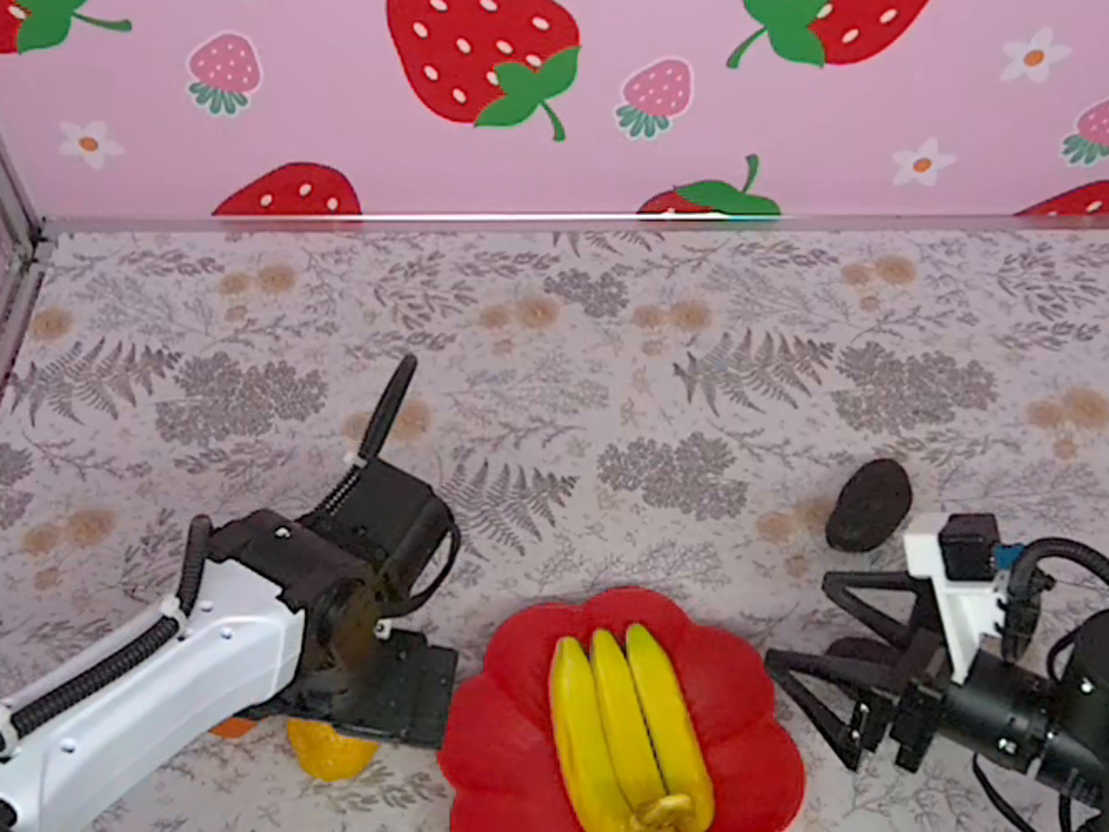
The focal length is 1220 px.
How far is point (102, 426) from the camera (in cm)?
109.0
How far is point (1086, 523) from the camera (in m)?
1.023
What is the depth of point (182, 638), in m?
0.546
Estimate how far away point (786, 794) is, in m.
0.829
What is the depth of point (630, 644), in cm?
90.9
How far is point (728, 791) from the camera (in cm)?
85.5
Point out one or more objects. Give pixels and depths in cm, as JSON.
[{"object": "dark avocado", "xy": [871, 501], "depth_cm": 99.5}]
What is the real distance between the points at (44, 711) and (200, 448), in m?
0.604
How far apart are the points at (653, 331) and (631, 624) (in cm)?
33.0
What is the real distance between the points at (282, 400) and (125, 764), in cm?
60.9
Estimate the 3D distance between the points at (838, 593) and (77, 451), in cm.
66.6
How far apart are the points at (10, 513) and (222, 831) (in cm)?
34.4
